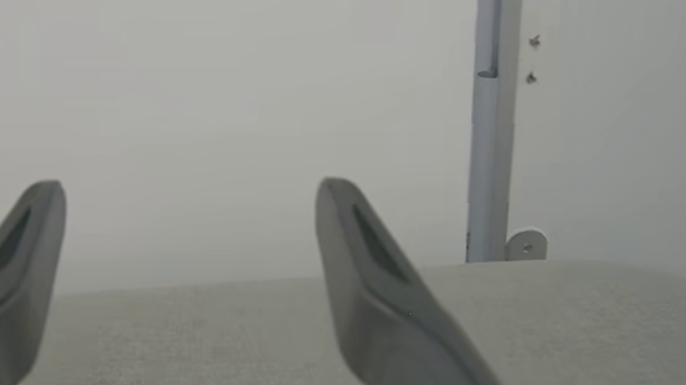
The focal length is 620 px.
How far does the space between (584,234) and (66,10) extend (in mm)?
617

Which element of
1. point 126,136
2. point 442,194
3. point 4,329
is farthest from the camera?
point 442,194

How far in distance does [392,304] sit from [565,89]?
674 millimetres

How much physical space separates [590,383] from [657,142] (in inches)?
16.42

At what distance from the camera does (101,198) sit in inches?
23.63

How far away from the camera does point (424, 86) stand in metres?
0.628

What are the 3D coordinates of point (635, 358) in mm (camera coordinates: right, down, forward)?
(175, 99, 461)

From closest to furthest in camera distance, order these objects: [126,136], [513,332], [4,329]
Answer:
[4,329] → [513,332] → [126,136]

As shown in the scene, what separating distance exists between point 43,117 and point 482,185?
0.455 metres

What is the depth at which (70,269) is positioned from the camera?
24.46 inches

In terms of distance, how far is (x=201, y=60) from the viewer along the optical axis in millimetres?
564

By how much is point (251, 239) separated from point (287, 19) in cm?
23.3

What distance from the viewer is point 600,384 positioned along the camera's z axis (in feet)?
1.427

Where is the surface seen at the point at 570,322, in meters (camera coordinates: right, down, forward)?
(0.148, 0.085, 0.492)

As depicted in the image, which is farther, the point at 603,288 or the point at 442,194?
the point at 442,194

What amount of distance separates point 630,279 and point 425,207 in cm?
19.3

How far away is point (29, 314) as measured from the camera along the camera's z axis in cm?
8.7

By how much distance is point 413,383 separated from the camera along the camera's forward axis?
80 mm

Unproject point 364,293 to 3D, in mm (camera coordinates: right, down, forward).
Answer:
(2, 13, 89)

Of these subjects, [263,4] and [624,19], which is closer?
[263,4]

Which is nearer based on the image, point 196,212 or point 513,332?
point 513,332

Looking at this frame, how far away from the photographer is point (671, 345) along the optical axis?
476 millimetres

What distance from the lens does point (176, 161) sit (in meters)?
0.602
